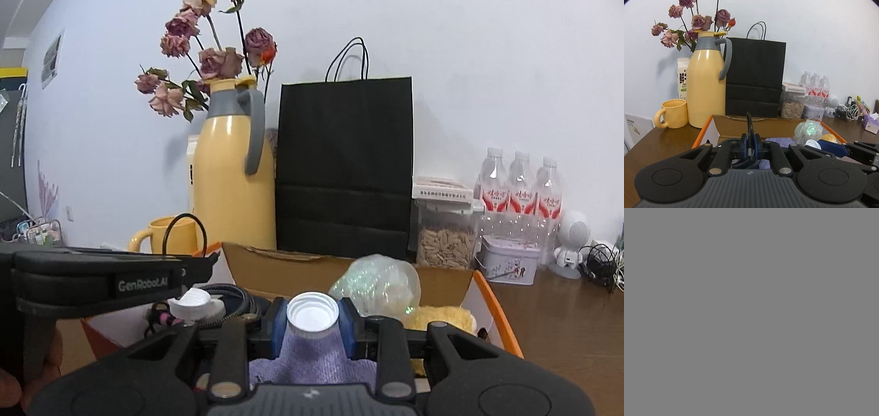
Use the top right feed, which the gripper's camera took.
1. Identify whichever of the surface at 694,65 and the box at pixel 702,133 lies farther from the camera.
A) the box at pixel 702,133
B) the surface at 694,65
B
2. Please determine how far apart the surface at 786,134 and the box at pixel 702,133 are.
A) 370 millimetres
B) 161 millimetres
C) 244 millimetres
C
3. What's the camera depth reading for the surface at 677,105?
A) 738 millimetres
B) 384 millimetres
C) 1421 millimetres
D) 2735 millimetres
B
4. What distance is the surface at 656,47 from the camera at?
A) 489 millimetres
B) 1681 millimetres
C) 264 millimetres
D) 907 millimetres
A
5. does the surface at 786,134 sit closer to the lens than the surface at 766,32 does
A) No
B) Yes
B
